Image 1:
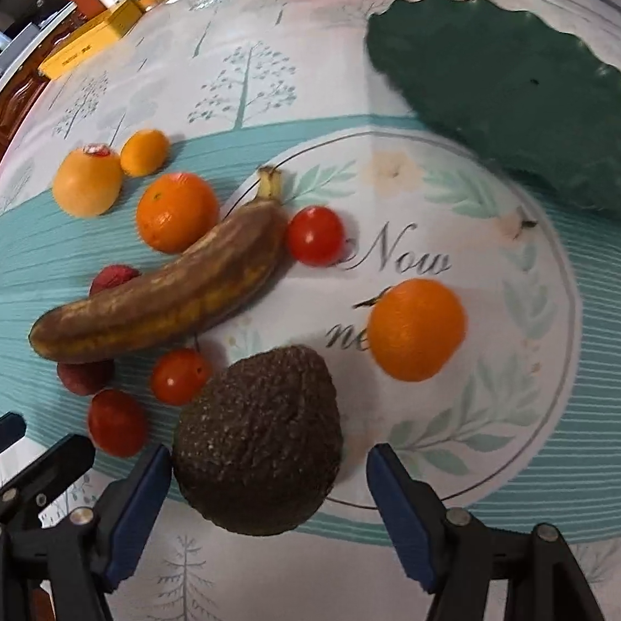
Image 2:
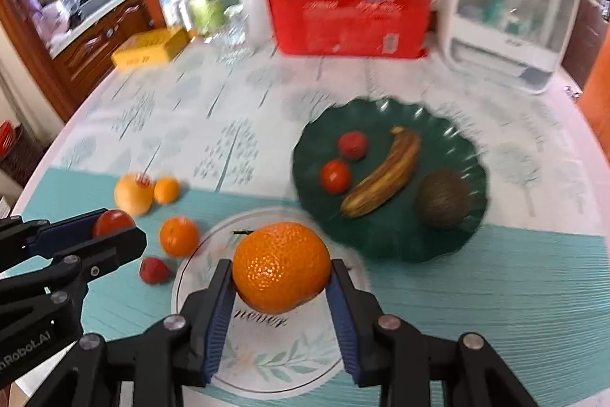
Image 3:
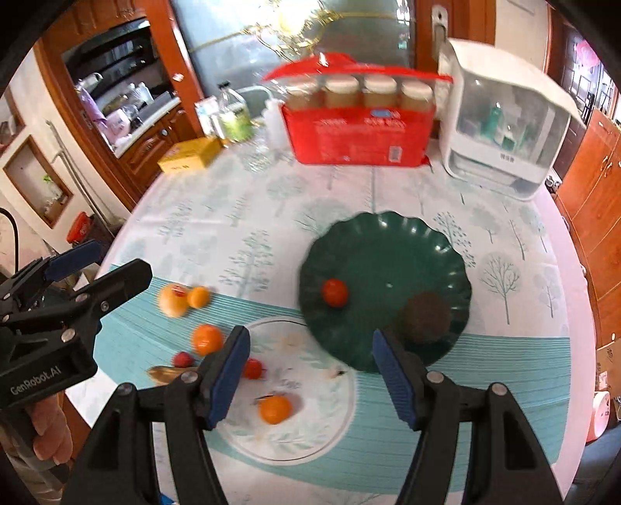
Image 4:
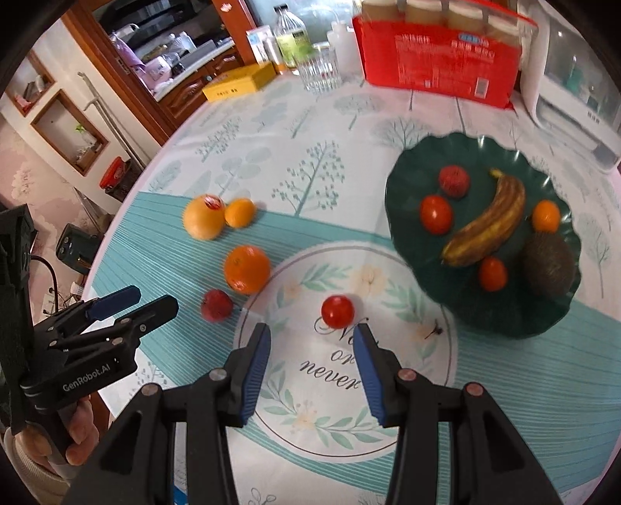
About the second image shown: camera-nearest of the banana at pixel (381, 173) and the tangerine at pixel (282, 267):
the tangerine
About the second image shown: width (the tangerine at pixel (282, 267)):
3.8 cm
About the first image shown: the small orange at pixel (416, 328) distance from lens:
10.7 cm
